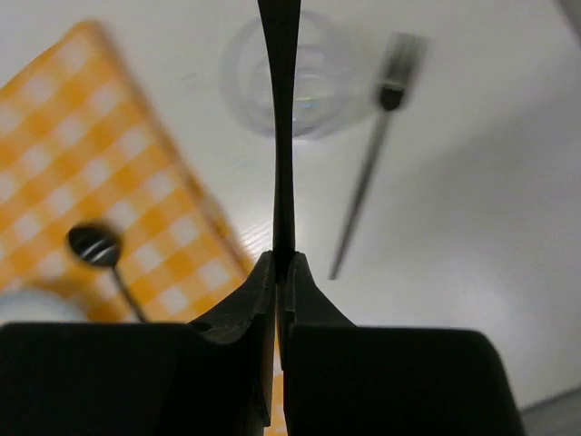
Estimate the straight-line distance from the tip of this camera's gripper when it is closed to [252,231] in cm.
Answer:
18.6

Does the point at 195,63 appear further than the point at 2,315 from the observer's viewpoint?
No

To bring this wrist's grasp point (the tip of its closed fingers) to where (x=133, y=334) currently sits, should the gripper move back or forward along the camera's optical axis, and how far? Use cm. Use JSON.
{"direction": "back", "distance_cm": 11.6}

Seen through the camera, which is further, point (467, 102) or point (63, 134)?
point (63, 134)

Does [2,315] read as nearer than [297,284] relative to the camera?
No

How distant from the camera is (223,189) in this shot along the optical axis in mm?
332

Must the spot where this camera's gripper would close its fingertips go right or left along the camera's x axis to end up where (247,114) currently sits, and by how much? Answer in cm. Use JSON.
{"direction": "left", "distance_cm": 4.0}

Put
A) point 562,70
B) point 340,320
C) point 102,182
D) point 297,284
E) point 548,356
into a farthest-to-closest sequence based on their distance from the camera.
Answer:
1. point 102,182
2. point 548,356
3. point 562,70
4. point 297,284
5. point 340,320

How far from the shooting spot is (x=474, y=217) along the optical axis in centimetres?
29.6

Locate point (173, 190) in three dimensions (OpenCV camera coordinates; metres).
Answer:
(-0.118, -0.024, 0.337)

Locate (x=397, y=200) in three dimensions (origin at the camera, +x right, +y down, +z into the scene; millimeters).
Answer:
(84, -13, 305)

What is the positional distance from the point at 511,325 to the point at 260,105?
28.8 centimetres

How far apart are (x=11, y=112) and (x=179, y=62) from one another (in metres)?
0.19

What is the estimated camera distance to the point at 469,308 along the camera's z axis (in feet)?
1.00

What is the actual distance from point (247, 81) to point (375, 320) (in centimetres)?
24.3

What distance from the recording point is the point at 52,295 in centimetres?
37.1

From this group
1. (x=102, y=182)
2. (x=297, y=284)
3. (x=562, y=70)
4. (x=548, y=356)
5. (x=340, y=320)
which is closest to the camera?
(x=340, y=320)

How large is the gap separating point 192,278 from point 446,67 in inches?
11.45

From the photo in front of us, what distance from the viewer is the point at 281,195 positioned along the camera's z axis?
127 millimetres

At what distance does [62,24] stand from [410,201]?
0.37 metres

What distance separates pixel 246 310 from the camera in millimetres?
86

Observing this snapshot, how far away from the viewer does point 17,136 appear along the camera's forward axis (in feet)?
1.18

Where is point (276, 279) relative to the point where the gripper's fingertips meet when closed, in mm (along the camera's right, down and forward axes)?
(-1, 1, -36)

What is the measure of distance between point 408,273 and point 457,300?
4.7 centimetres

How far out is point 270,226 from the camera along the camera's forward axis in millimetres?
328

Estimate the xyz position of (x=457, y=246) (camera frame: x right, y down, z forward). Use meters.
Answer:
(0.135, 0.026, 0.300)

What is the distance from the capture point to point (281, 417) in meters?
0.07
